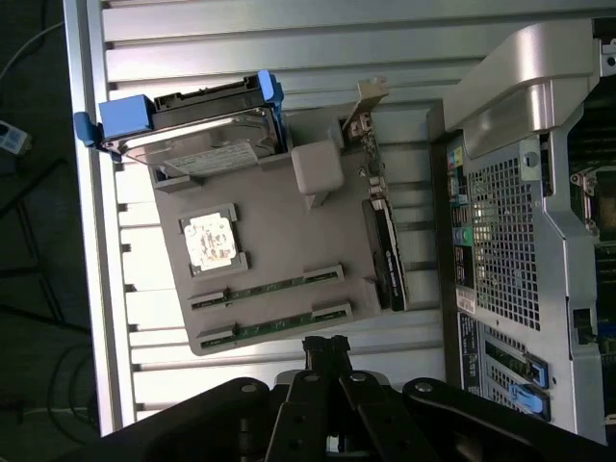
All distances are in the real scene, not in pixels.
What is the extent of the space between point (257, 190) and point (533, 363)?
0.26 m

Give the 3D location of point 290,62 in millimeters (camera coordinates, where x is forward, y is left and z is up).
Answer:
(369, 16, 170)

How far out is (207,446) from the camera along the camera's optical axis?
0.292 ft

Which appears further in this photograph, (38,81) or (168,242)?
(38,81)

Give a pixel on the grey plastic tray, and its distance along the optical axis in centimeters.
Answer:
(279, 232), 36.4 centimeters

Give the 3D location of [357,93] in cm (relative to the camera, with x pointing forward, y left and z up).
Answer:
(37.1, -5.0, 13.9)

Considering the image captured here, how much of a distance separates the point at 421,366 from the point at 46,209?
49.80 inches

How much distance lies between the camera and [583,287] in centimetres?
20.6

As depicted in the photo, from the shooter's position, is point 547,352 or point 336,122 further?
point 336,122

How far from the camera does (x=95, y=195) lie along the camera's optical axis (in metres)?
0.37

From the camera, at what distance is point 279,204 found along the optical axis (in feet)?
1.19

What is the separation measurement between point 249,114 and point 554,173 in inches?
7.20

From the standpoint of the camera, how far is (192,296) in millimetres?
358

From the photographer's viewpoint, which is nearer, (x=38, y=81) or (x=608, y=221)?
(x=608, y=221)

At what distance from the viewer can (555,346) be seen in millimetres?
219

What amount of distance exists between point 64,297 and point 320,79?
1188 mm

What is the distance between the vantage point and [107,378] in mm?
373

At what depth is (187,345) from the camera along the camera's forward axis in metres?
0.37
